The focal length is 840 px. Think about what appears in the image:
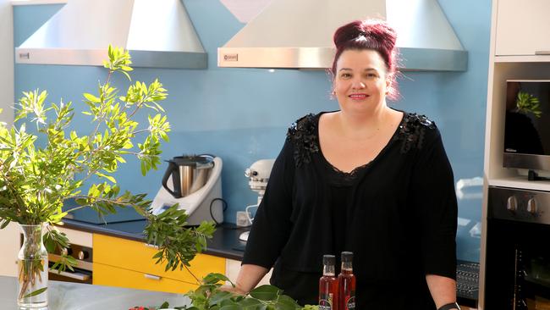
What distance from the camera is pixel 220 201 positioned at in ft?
13.4

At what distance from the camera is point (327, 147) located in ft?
8.05

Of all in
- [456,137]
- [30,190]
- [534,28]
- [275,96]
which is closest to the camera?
[30,190]

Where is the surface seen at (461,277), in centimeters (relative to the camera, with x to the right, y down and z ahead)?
(68, 44, 304)

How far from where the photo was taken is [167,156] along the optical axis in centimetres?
444

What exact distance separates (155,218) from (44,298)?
32 centimetres

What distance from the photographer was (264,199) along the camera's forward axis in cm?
249

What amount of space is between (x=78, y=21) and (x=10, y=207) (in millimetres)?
2405

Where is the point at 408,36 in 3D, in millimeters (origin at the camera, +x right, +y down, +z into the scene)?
(490, -434, 3078)

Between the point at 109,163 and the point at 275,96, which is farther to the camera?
the point at 275,96

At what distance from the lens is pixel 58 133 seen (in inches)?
77.7

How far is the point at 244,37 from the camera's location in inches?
129

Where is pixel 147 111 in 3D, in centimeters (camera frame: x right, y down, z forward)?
(-67, -23, 443)

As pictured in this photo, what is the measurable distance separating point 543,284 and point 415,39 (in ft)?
3.24

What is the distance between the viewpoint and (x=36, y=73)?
16.8 feet

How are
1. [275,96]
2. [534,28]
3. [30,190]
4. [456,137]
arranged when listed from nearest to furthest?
[30,190], [534,28], [456,137], [275,96]

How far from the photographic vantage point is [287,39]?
314cm

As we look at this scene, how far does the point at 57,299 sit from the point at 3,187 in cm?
39

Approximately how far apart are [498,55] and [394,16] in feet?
1.40

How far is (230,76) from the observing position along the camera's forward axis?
4121 mm

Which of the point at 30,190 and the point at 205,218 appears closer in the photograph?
the point at 30,190

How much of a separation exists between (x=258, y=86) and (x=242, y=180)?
47 cm
